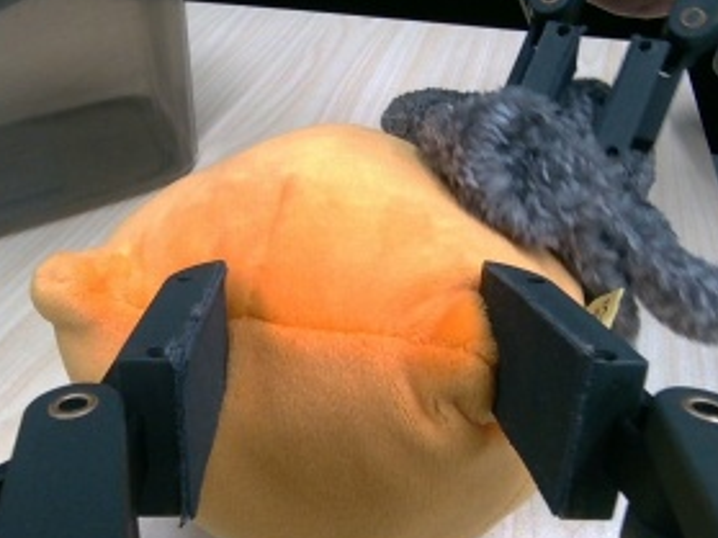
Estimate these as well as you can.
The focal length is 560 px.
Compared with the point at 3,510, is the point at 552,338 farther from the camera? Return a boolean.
True
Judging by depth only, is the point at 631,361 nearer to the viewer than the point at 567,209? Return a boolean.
True
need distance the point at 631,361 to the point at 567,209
64 millimetres.
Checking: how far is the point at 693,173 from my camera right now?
317 millimetres.
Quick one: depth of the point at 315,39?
447 millimetres.
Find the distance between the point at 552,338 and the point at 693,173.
291 millimetres.
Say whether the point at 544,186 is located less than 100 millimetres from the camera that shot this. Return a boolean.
False
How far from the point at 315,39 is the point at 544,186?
367 millimetres.
